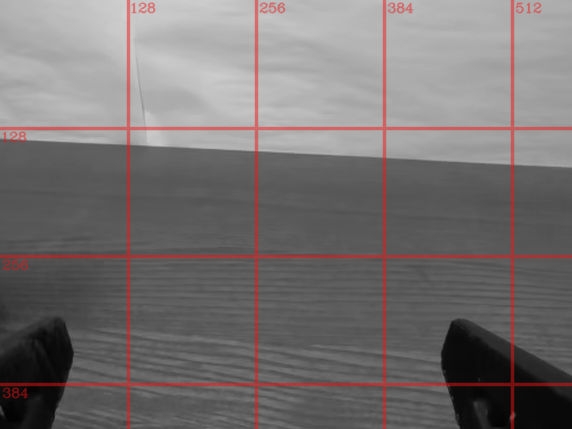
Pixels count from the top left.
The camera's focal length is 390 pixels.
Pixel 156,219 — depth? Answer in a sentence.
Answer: Pixel 156,219 is at a depth of 45.1 cm.
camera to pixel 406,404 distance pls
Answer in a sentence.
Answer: In this image, the depth of pixel 406,404 is roughly 27.7 cm.
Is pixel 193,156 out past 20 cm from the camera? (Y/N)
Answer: Y
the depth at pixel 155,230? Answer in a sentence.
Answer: The camera is separated from pixel 155,230 by 43.2 cm.
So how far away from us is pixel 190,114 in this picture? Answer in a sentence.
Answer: Pixel 190,114 has a depth from the camera of 60.5 cm.
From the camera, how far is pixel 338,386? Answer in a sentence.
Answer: Pixel 338,386 appears at a camera distance of 28.4 cm.
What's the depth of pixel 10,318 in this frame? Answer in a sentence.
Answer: The depth of pixel 10,318 is 30.9 cm.
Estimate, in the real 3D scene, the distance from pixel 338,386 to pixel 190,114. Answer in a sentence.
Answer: The distance from pixel 338,386 to pixel 190,114 is 46.6 cm.
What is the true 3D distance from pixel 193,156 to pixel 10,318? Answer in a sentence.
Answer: A string stretched from pixel 193,156 to pixel 10,318 would measure 35.6 cm.
